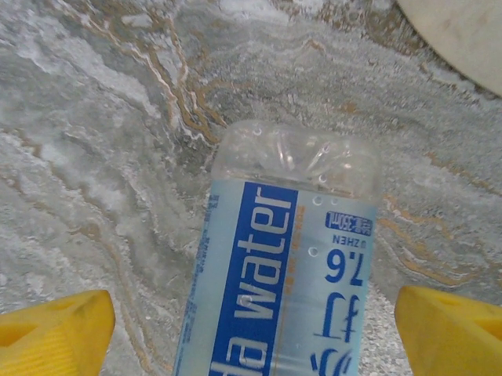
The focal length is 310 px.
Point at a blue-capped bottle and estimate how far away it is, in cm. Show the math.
Pixel: (278, 297)
Edge pixels: (200, 245), (369, 268)
Apparent size = sqrt((369 - 200)**2 + (268 - 245)**2) = 171 px
True size ~ 5.1 cm
Distance = focal length * true size / apparent size = 310 * 5.1 / 171 = 9.2 cm
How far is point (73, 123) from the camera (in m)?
0.155
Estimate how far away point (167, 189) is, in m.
0.148
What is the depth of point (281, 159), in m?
0.092
